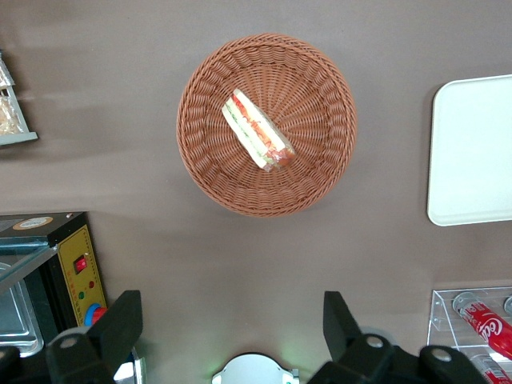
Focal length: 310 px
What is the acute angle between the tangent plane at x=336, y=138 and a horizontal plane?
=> 63 degrees
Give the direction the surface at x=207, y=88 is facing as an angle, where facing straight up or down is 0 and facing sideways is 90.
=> 60 degrees
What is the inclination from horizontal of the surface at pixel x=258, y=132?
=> 42 degrees
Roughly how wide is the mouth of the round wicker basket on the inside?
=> 0.272 m
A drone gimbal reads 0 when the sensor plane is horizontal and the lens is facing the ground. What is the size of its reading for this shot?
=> 17 degrees
